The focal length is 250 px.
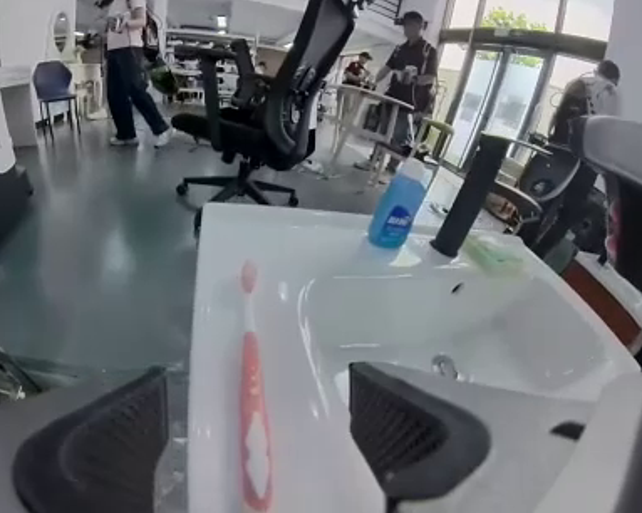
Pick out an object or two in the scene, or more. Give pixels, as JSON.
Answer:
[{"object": "pink toothbrush", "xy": [252, 409]}, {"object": "white sink counter", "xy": [215, 262]}]

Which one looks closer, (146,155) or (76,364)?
(76,364)

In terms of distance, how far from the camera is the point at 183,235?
1004mm

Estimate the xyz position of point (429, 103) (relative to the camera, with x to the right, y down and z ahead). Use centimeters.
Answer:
(97.8, -127.7, 194.4)

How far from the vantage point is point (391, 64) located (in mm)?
1951

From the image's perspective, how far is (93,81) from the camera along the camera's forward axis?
2.049m

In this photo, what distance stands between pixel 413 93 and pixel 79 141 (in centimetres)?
303.6

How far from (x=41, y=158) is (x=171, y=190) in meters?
1.315

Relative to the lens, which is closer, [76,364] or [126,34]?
[76,364]

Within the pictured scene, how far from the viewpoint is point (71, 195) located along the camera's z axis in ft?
3.065

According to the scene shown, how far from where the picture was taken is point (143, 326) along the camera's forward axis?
623 millimetres

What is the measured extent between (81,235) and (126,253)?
0.880ft

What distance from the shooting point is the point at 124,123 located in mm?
1563

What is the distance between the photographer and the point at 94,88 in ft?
6.963

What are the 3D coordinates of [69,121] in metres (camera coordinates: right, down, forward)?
(-3.105, -1.758, 1.949)

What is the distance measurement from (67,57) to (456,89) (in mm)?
6514

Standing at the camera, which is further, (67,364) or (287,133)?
(287,133)

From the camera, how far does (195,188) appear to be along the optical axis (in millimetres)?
1371
